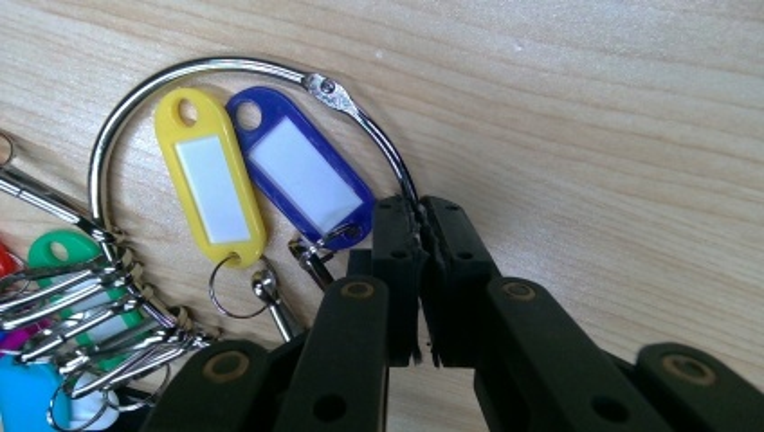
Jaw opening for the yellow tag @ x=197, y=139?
1.9 centimetres
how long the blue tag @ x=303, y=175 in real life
4.8 centimetres
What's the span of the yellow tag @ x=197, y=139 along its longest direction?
4.8 centimetres
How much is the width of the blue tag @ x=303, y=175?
2.2 centimetres
